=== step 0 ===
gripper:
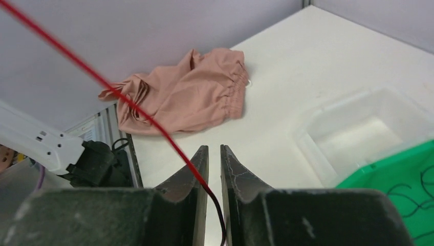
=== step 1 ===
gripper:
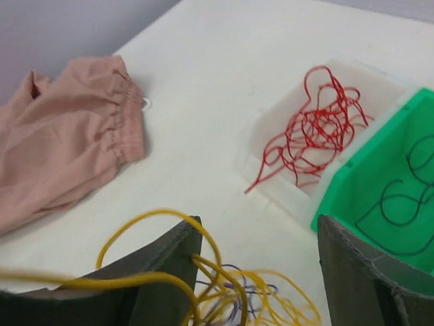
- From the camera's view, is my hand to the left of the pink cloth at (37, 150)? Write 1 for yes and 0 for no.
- 0
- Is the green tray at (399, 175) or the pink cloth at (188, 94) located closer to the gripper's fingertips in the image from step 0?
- The green tray
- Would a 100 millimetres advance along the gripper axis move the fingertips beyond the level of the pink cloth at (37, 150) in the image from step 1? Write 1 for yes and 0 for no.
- 0
